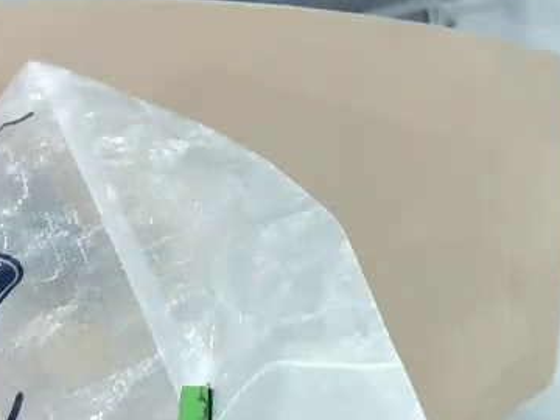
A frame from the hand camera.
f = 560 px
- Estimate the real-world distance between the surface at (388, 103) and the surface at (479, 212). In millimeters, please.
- About 238 millimeters
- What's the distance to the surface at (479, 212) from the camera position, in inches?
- About 31.4 inches
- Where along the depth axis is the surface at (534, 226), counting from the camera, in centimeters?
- About 88.7 centimeters
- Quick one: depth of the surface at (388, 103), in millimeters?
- About 679 millimeters
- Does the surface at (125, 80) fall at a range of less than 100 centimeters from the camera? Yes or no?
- Yes
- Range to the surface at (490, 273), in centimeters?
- About 82.1 centimeters
